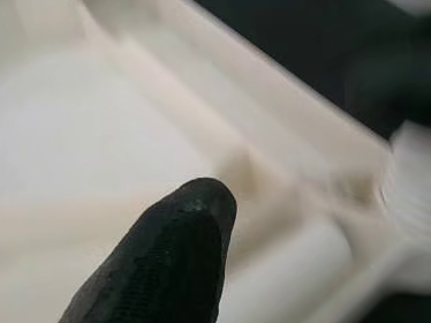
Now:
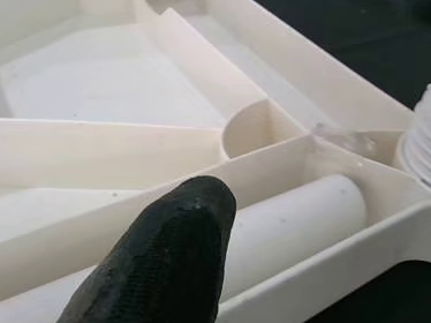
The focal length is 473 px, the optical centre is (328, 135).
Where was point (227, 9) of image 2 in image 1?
[185, 25]
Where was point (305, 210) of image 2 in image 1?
[298, 268]
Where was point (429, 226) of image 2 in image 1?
[409, 265]
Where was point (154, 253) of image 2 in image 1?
on the gripper
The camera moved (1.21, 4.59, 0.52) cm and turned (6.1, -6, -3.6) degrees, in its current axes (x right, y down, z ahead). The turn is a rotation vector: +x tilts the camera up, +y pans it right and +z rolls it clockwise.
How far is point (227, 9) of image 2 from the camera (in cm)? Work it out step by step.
In image 1: (185, 25)
Lens distortion: small
Corrected for the turn = (185, 25) rotated by (-6.1, 6, 3.6) degrees = (245, 72)
Shift in y = 72 − 9 = 63 px
Pixels from centre = 72 − 135 = -63 px
Depth = (focal length × move down − pixels from centre × move ahead) ÷ shift = (473 × 4.59 − (-63) × 0.52) ÷ 63 = (2171.07 − (-32.76)) ÷ 63 = 2203.83 ÷ 63 = 35.0 cm
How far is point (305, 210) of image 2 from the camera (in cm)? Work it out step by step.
In image 1: (298, 268)
Lens distortion: small
Corrected for the turn = (298, 268) rotated by (-6.1, 6, 3.6) degrees = (337, 323)
Shift in y = 323 − 210 = 113 px
Pixels from centre = 323 − 135 = 188 px
Depth = (focal length × move down − pixels from centre × move ahead) ÷ shift = (473 × 4.59 − 188 × 0.52) ÷ 113 = (2171.07 − 97.76) ÷ 113 = 2073.31 ÷ 113 = 18.3 cm
